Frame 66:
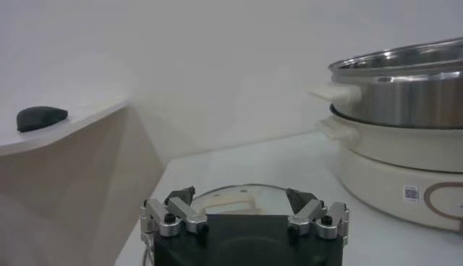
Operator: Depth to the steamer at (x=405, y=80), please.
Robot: 0.267 m
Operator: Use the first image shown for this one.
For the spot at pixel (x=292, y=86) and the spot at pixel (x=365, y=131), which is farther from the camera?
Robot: the spot at pixel (x=292, y=86)
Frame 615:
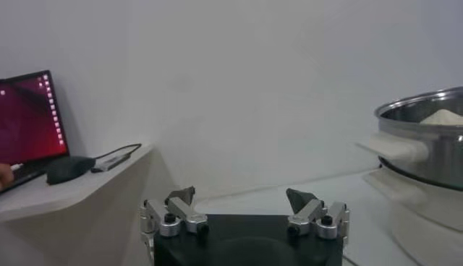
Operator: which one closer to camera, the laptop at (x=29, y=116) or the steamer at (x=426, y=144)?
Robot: the steamer
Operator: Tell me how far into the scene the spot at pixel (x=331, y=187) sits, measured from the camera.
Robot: 0.587 m
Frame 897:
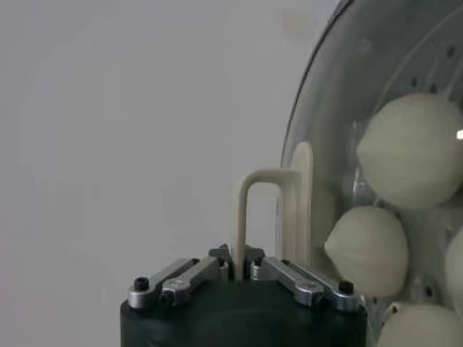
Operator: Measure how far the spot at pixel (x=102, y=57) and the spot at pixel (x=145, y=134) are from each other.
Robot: 0.146 m
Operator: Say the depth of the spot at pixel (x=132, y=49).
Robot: 0.492 m
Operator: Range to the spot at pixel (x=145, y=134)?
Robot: 0.475 m
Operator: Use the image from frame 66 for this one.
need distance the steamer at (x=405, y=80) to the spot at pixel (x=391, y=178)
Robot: 0.132 m
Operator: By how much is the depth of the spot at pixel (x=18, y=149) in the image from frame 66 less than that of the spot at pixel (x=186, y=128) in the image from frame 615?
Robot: 0.282 m
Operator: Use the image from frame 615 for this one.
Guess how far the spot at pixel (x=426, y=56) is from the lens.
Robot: 0.569 m
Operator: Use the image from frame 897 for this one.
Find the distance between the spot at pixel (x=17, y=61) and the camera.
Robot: 0.474 m
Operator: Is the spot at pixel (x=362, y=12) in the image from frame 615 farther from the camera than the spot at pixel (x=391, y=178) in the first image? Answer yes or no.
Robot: yes
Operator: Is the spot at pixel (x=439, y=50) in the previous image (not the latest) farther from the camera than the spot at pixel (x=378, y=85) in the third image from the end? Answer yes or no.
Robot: yes
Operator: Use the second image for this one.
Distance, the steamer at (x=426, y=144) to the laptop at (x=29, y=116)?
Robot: 0.847 m
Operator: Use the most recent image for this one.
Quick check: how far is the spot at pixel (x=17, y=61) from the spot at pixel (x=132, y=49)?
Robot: 0.180 m
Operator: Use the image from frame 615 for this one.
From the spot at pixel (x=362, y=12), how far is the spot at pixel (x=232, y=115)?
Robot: 0.393 m
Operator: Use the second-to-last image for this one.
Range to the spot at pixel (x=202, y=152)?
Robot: 0.659 m
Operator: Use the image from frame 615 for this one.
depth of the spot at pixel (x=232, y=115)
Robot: 0.627 m
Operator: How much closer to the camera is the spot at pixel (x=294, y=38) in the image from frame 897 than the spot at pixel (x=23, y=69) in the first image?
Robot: 0.118 m
